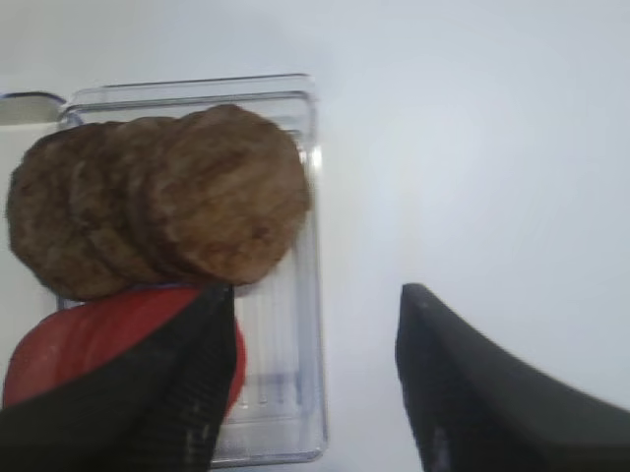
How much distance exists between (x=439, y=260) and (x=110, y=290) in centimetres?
18.5

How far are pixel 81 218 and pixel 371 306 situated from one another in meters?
0.17

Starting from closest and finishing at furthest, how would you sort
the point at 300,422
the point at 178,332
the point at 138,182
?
1. the point at 178,332
2. the point at 138,182
3. the point at 300,422

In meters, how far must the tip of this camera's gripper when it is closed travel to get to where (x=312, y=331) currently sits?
0.17

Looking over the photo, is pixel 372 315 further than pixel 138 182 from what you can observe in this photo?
Yes

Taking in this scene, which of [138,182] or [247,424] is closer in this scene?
[138,182]

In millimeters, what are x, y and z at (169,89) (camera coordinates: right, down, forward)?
(-85, -75, 277)

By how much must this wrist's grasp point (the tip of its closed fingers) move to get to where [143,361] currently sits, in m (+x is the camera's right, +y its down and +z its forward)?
(-0.028, -0.002, -0.043)

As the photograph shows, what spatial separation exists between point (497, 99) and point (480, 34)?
42 millimetres

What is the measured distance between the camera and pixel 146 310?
0.24 meters

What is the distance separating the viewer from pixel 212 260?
241mm

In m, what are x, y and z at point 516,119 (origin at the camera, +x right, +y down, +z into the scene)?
(0.122, -0.062, 0.297)

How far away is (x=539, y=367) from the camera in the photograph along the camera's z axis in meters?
0.29

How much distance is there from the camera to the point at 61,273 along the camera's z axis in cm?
23.1

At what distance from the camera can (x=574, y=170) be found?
0.29m

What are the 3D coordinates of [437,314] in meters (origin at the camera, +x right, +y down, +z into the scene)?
(0.025, 0.019, 0.099)

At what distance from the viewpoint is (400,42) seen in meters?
0.30

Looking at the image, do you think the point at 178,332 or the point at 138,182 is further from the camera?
the point at 138,182

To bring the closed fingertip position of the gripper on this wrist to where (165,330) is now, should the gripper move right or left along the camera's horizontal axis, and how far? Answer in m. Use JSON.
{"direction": "left", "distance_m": 0.028}

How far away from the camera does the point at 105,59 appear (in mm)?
303

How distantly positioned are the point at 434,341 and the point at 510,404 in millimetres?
26

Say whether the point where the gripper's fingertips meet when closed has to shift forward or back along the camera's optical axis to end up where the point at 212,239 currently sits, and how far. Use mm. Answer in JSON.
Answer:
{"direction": "forward", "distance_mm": 119}

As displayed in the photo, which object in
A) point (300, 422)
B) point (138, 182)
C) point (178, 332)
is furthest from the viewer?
point (300, 422)

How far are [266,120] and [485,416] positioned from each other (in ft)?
0.69

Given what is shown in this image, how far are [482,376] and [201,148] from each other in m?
0.19

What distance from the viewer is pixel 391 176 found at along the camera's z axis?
0.969 feet

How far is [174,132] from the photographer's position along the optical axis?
0.771 ft
